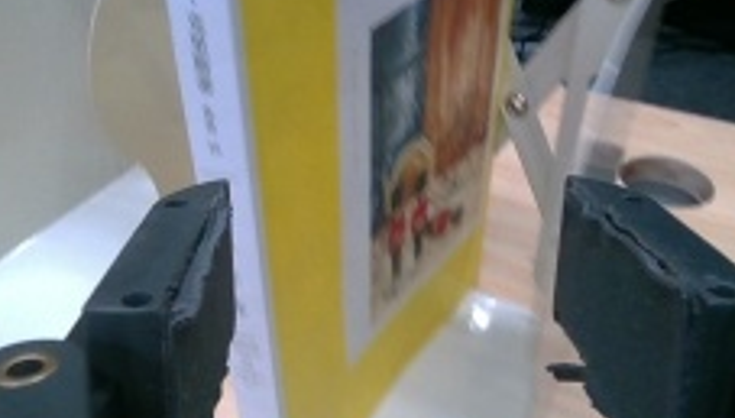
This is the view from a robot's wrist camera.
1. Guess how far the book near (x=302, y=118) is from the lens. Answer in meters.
0.166 meters
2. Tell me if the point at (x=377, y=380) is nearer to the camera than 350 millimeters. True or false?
true
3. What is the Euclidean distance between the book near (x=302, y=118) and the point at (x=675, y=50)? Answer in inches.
81.6 inches
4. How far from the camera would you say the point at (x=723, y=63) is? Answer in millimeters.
1923 millimeters
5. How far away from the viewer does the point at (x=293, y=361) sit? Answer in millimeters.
198 millimeters
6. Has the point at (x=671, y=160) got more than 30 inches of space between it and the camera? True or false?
false
